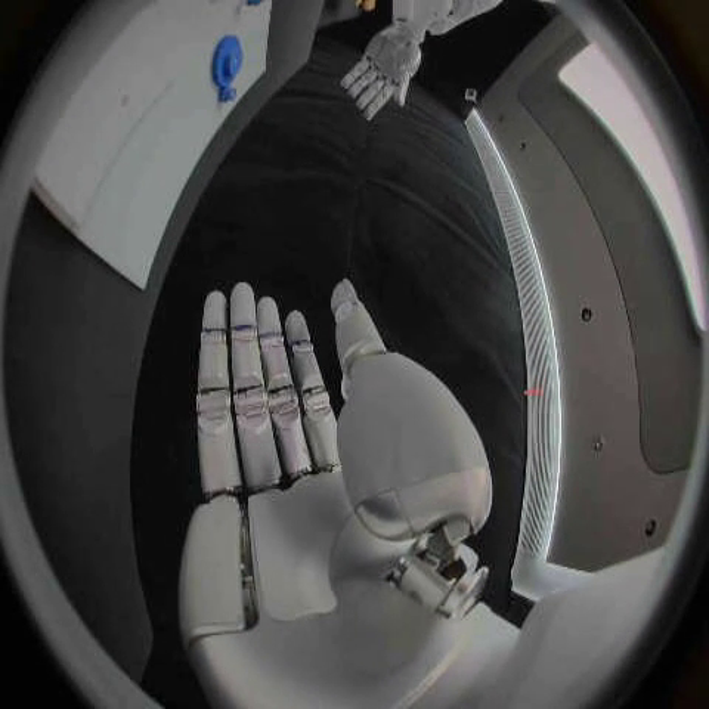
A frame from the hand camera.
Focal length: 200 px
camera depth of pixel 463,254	100cm
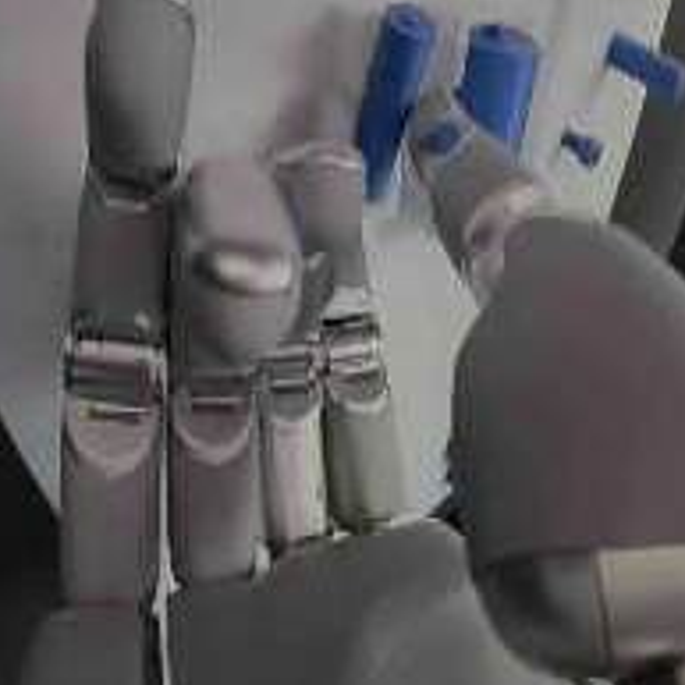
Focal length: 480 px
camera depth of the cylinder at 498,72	13cm
